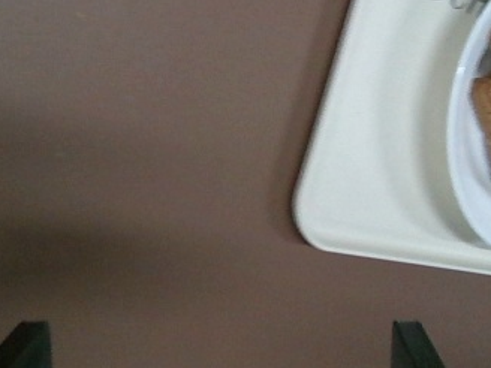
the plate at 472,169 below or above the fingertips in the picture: above
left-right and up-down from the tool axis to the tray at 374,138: 8.6 cm right and 2.7 cm up
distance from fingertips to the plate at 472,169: 31.6 cm
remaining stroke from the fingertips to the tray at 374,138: 22.3 cm
